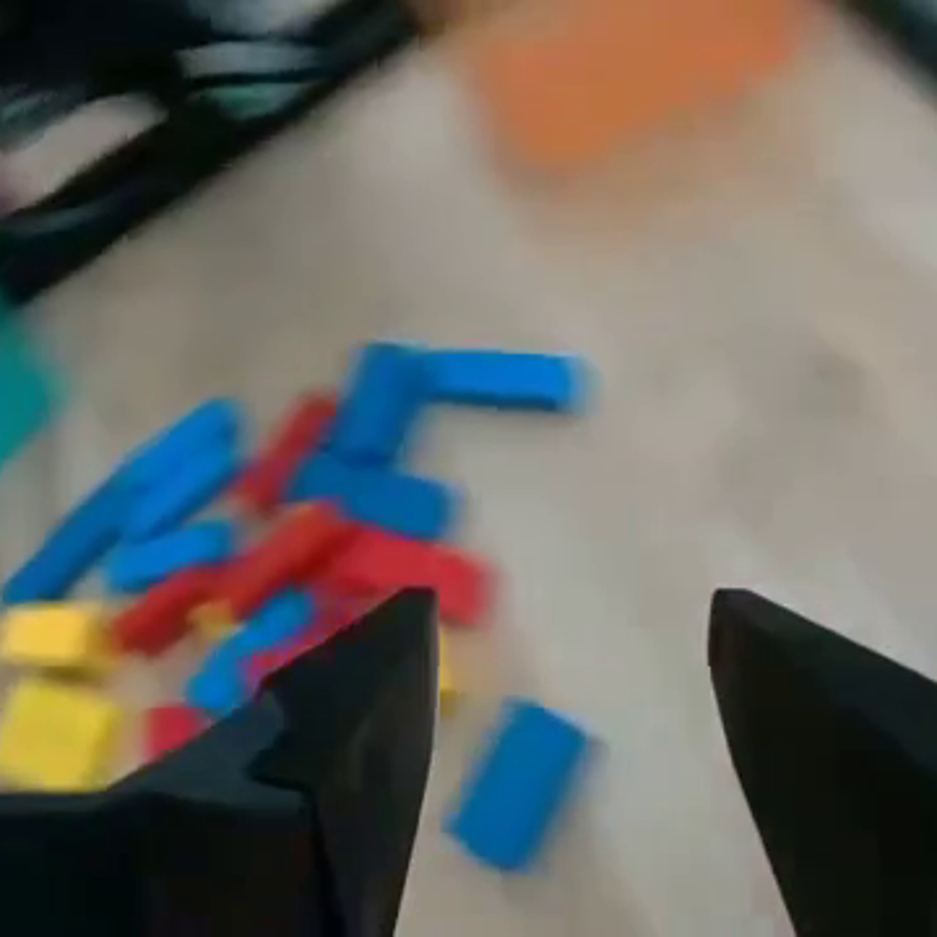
1. With respect to the TCP, which is closer, the blue block near (x=516, y=795) or the yellow block near (x=48, y=753)?
The blue block.
2. left or right for the red block near (x=261, y=482)
Left.
3. Find the distance between the red block near (x=261, y=482) and the camera.
Approximately 45.0 centimeters.
